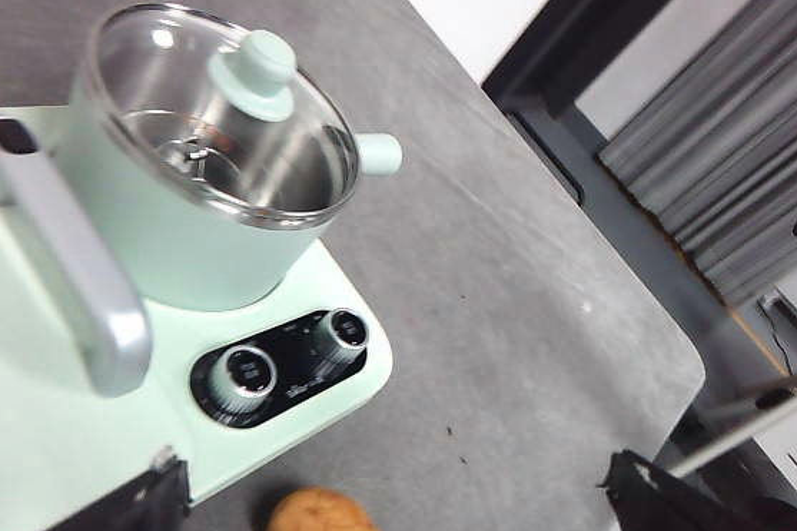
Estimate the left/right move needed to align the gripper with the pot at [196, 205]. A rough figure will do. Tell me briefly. About 4 in left, I think.
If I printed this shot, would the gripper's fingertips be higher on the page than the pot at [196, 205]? No.
